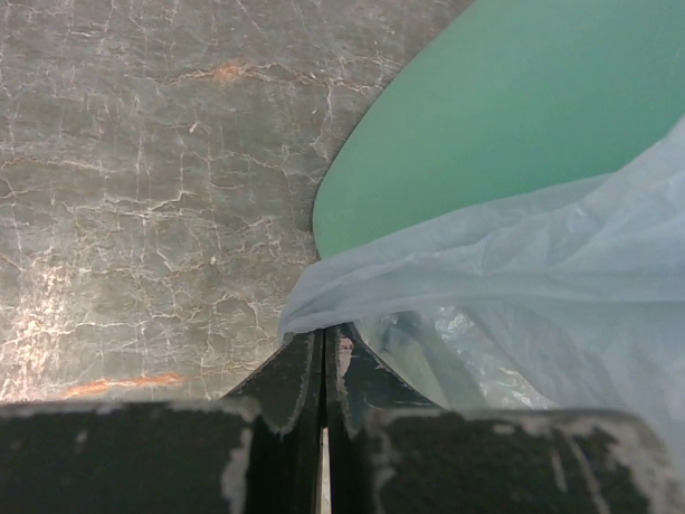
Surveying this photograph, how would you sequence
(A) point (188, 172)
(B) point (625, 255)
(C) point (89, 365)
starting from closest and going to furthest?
1. (B) point (625, 255)
2. (C) point (89, 365)
3. (A) point (188, 172)

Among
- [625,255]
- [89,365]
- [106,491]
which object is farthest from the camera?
[89,365]

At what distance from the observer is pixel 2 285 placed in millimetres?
217

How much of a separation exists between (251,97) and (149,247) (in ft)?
0.330

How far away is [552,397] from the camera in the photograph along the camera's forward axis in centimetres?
22.4

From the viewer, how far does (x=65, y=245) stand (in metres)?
0.228

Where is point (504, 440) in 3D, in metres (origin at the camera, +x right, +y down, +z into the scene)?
(0.011, 0.012, 0.032)

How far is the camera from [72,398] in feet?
0.737

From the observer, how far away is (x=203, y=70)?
10.22 inches

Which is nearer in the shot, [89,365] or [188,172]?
[89,365]

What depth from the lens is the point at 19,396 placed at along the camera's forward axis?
21.6 cm

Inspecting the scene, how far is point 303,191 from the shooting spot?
10.94 inches

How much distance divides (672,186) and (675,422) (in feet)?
0.367

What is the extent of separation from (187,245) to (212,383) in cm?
7.4

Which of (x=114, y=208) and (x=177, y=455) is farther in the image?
(x=114, y=208)

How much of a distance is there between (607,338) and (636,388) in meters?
0.029

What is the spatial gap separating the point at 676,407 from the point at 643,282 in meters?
0.063

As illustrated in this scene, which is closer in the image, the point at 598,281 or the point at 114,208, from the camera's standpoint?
the point at 598,281

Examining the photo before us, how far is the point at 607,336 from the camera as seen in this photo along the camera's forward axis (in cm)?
22.1

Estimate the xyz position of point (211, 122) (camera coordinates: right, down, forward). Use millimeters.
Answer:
(-71, -73, 260)

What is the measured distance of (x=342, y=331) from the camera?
4.66 inches

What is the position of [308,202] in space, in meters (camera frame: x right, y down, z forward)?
(-0.020, -0.031, 0.279)

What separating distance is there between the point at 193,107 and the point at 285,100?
0.053 meters
